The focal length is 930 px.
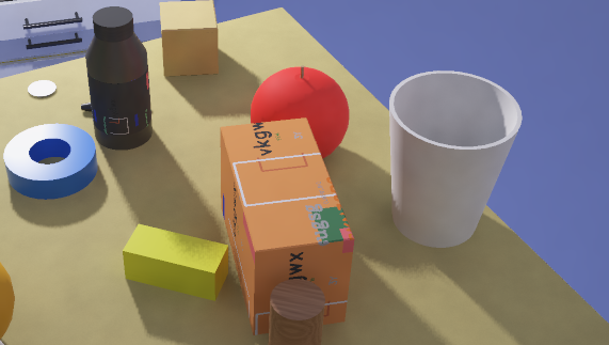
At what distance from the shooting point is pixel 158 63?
844mm

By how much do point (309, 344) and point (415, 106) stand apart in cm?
20.5

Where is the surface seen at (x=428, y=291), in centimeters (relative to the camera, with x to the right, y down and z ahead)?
(8.6, 8.2, 64.9)

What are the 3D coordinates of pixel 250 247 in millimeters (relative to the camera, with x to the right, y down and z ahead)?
(-34, 46, 577)

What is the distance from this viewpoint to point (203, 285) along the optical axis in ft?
2.049

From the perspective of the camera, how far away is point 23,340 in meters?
0.597

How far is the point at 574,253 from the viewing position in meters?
1.989

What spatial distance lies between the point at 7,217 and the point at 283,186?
220 millimetres

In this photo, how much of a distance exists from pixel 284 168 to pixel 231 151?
1.54 inches

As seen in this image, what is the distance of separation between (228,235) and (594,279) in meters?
1.428

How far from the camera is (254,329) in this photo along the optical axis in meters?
0.606

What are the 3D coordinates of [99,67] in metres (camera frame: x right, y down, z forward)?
(-0.154, -0.079, 0.699)

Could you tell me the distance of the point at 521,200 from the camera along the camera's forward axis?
2110 mm

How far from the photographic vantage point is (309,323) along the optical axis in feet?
1.806

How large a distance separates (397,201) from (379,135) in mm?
117

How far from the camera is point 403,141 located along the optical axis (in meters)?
0.627

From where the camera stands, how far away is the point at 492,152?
2.013ft

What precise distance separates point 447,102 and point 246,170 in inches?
6.50
